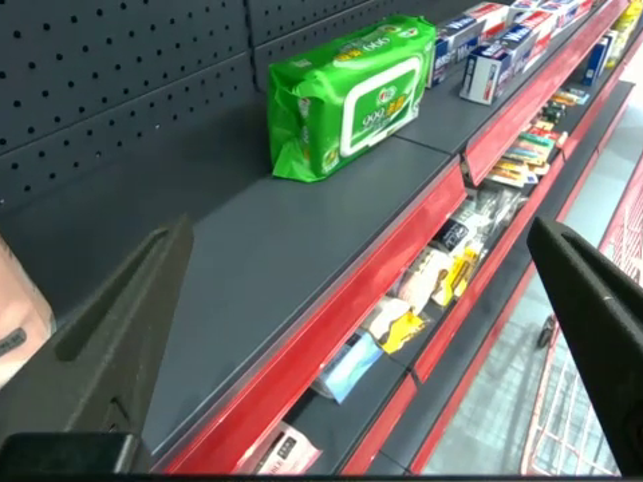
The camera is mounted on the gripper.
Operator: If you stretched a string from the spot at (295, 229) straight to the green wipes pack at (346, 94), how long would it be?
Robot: 12.7 cm
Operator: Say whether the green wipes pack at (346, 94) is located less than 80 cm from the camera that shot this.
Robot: Yes
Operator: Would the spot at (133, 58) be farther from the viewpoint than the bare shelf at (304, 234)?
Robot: Yes
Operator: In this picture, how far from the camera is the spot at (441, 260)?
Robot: 82.6 cm
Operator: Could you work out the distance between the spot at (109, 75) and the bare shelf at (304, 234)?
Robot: 27.2 cm
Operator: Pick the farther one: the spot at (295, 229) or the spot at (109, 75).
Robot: The spot at (109, 75)
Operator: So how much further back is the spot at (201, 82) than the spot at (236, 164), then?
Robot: 7.5 cm
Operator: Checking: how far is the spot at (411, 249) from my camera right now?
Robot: 41.5 cm
